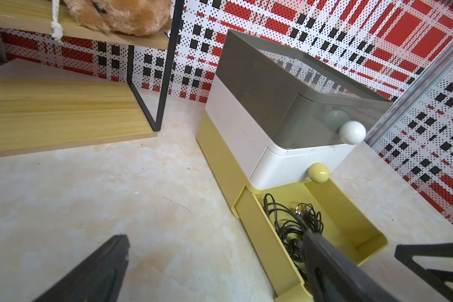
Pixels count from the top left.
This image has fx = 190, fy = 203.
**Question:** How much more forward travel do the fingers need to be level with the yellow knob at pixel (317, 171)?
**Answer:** about 6.4 inches

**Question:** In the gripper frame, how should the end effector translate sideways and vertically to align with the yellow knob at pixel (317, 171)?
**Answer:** right 5.9 inches / down 3.1 inches

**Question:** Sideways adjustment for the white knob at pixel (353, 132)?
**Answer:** right 6.8 inches

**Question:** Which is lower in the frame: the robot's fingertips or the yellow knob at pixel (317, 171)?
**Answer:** the robot's fingertips

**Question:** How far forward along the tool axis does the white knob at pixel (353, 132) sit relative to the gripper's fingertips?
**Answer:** about 5.9 inches

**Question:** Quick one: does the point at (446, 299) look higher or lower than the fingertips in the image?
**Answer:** lower

